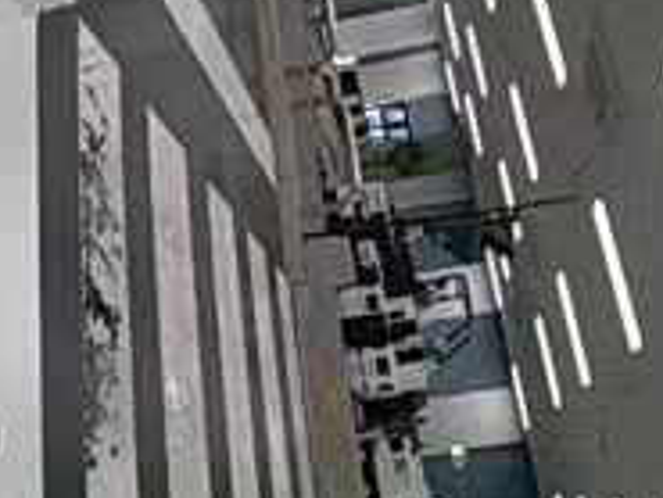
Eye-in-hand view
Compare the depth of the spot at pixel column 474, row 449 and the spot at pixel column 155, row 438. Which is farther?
The spot at pixel column 474, row 449
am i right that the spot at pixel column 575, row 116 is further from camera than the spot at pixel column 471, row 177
No
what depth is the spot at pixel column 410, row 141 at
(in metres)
Around 13.47 metres
